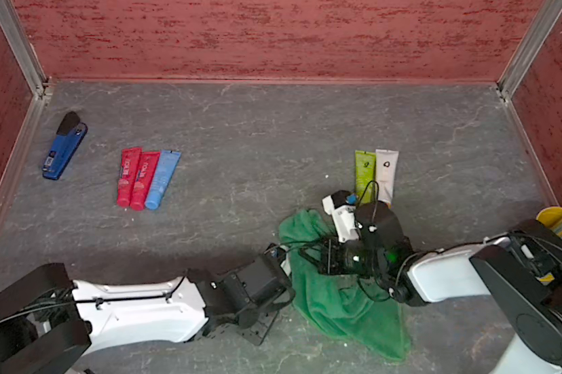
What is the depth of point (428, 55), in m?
1.19
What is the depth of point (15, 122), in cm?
118.3
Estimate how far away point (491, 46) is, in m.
1.18
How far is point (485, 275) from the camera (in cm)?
52.1
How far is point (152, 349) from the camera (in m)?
0.84
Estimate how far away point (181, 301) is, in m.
0.58
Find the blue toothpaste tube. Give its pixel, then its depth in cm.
(167, 165), 106.1 cm
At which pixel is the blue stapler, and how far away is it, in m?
(72, 131), 1.122 m
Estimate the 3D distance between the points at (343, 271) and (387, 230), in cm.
13.8
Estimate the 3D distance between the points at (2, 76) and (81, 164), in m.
0.28
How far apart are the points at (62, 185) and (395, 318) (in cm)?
71.6
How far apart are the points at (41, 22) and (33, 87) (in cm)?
19.9
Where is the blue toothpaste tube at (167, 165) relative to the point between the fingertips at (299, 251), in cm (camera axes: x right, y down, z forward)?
-27.4, -15.6, 12.2
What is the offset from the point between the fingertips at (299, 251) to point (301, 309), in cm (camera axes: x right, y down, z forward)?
-0.4, 8.5, -7.0
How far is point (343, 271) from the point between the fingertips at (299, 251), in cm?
11.3
